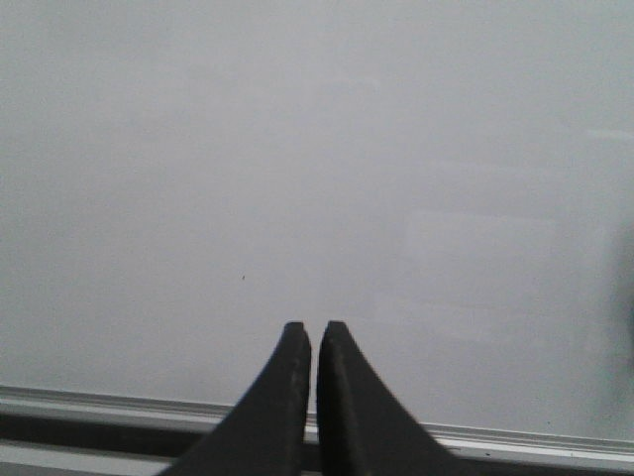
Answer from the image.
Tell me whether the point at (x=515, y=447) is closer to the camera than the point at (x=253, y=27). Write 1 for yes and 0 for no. 0
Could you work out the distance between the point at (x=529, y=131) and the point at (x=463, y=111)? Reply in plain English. Roughly 3.6 cm in a straight line.
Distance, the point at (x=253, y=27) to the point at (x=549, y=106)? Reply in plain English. Around 15.8 cm, point to point.
